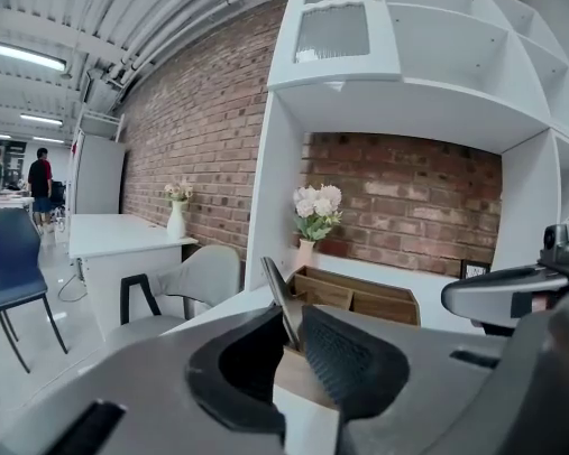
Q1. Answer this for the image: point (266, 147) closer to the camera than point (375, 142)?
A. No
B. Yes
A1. B. Yes

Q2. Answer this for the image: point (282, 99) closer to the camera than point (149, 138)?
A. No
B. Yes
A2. B. Yes

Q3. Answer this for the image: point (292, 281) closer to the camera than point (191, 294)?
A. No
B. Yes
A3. B. Yes

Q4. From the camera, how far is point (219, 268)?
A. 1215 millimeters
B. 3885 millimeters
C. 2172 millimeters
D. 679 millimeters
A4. D. 679 millimeters

